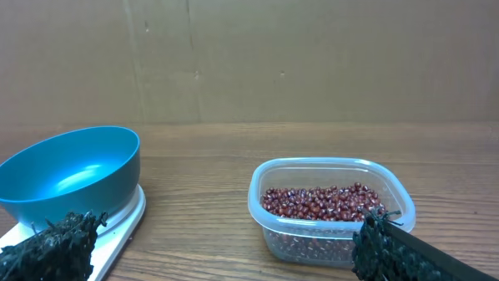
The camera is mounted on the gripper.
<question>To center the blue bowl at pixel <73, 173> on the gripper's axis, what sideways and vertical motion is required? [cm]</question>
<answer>left: 23 cm / down: 15 cm</answer>
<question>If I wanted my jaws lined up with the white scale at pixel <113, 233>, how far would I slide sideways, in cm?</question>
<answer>left: 14 cm</answer>
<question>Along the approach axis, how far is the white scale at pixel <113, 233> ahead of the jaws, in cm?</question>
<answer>~17 cm</answer>
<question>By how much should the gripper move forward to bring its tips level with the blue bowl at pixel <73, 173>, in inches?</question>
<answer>~10 in</answer>
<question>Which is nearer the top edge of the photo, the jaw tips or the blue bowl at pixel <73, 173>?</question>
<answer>the blue bowl at pixel <73, 173></answer>
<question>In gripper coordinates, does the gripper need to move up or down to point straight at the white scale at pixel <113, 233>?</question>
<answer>down</answer>
